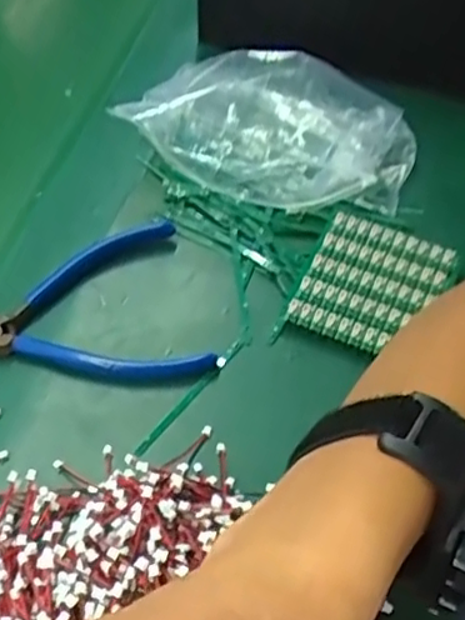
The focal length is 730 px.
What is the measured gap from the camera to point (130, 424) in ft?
1.239

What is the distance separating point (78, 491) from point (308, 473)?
0.154 m

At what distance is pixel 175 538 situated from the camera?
1.023 ft

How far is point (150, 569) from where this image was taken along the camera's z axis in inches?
11.11

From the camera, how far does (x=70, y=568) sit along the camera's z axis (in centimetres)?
28.8

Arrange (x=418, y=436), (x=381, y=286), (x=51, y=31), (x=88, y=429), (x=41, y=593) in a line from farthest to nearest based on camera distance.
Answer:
(x=51, y=31), (x=381, y=286), (x=88, y=429), (x=41, y=593), (x=418, y=436)

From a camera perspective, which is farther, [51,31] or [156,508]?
[51,31]

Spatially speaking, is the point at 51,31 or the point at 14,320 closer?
the point at 14,320

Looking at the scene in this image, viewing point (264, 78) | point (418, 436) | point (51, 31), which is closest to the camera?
point (418, 436)

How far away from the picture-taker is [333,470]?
23.2 cm

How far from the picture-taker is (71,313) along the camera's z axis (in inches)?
16.32

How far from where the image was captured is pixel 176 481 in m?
0.327

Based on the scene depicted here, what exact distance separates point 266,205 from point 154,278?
0.082 m

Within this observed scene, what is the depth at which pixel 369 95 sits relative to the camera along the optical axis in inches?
19.64

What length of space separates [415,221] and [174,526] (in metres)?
0.269

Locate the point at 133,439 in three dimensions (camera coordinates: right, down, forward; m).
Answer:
(-0.051, 0.067, 0.374)

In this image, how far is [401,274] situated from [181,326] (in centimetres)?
13.1

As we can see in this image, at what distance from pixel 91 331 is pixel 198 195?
118 millimetres

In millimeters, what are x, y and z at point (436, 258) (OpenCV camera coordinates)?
(120, -30, 433)

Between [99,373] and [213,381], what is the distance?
6.1 cm

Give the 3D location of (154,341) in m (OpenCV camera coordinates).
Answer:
(-0.044, 0.018, 0.414)

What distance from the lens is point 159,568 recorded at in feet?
0.930

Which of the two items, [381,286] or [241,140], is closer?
[381,286]
